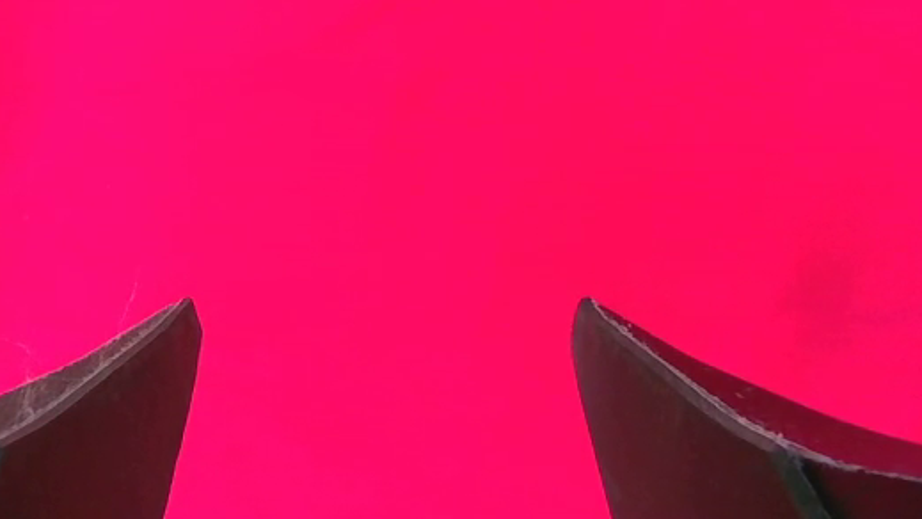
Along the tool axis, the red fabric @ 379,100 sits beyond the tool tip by 13.8 centimeters.
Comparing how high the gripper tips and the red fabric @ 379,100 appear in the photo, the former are lower.
